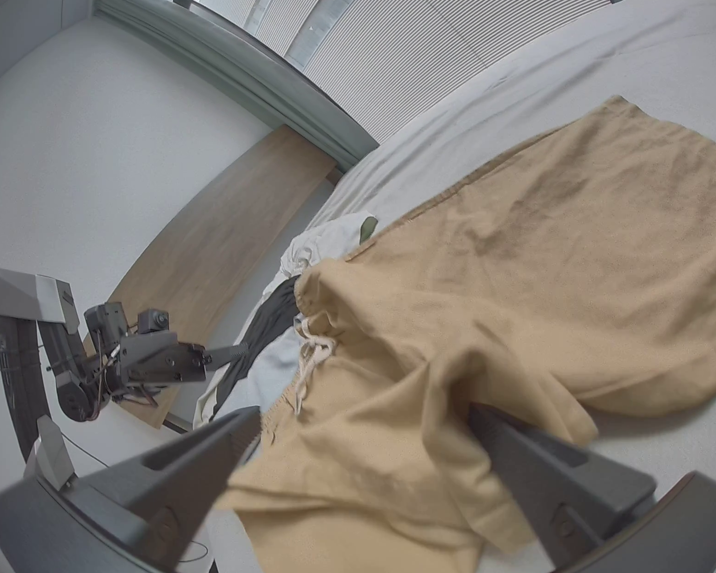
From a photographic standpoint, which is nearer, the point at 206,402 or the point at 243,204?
the point at 206,402

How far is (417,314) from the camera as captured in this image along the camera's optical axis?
0.139 meters

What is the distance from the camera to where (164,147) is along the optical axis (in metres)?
0.834

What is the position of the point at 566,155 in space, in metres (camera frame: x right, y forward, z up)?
(0.176, 0.145, 0.112)

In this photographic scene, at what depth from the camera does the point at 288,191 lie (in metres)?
1.107

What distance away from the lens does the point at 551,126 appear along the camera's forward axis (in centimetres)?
18.3

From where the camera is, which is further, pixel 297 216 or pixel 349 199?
pixel 297 216

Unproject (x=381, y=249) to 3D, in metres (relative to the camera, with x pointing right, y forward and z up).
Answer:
(0.031, 0.314, 0.050)

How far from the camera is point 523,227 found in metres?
0.155

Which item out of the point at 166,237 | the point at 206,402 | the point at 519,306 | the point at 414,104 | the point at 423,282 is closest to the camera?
the point at 519,306

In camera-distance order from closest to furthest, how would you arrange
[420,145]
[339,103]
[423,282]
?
[423,282] → [420,145] → [339,103]

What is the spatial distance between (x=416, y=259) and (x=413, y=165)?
308mm

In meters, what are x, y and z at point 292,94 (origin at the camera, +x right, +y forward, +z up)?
(-0.335, 0.994, 0.970)

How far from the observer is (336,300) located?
0.211 m

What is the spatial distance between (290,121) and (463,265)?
1378 mm

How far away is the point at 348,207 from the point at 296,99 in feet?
2.880

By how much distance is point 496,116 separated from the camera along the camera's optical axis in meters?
0.293

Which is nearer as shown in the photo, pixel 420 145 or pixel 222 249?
pixel 420 145

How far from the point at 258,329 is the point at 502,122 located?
54.7 centimetres

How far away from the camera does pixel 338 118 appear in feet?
3.555

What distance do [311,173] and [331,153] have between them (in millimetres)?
181

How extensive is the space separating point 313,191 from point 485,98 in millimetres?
971

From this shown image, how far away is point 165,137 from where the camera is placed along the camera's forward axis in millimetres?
841
